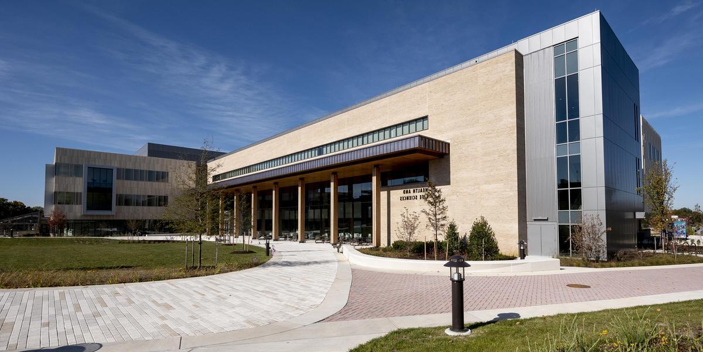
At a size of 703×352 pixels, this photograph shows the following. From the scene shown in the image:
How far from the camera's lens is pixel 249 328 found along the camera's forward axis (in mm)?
9125

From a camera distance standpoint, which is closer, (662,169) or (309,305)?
(309,305)

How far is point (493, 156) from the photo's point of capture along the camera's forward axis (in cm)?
2642

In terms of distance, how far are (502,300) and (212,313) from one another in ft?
28.1

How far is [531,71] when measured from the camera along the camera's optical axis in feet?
87.9

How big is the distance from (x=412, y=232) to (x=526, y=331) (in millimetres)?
17251

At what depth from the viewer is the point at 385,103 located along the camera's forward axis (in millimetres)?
34938

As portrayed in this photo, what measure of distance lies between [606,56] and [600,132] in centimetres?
539

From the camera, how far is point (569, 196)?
2473cm

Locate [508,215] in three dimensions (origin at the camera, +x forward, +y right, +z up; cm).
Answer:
(2525, 1019, -252)

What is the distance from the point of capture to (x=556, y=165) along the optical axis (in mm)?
25266

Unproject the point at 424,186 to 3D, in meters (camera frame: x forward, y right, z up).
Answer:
(30.69, 5.74, -0.81)

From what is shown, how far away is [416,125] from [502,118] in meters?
7.75

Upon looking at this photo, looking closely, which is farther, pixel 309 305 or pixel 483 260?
pixel 483 260

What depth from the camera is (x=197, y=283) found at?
1532 centimetres

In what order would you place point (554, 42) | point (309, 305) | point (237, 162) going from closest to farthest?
point (309, 305) < point (554, 42) < point (237, 162)

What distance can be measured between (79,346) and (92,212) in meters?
65.9

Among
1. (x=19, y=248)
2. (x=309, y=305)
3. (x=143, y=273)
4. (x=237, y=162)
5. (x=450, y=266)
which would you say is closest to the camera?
(x=450, y=266)

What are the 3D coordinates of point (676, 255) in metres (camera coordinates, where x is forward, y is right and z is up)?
(24.58, 20.51, -5.00)

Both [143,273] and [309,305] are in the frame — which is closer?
[309,305]

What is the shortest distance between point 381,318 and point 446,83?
23.7m

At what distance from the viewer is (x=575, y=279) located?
16.6m

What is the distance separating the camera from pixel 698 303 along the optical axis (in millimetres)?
10727
